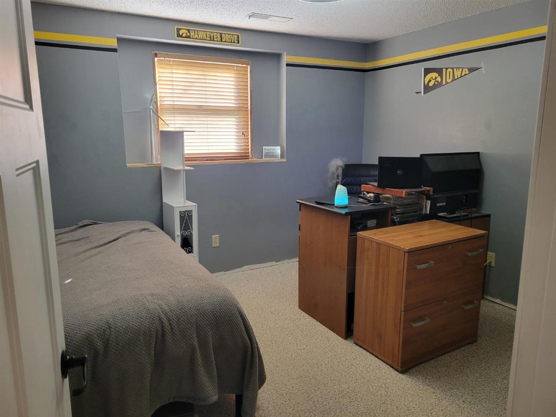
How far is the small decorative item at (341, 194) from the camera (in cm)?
296.1
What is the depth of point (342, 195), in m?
2.91
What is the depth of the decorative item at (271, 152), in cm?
431.2
